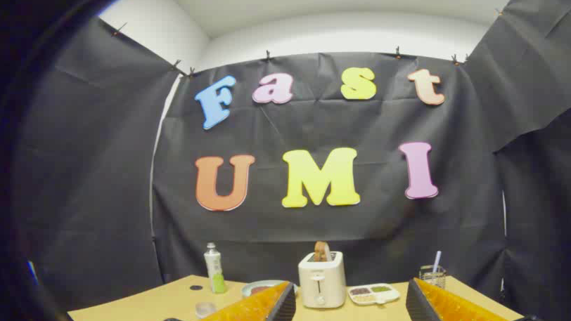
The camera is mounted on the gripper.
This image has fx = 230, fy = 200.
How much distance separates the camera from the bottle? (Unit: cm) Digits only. 67.3
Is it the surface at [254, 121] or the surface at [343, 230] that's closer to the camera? surface at [343, 230]
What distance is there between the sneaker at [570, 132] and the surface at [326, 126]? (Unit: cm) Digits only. Sneaker not found.
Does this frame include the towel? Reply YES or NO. NO.
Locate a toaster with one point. [322, 279]
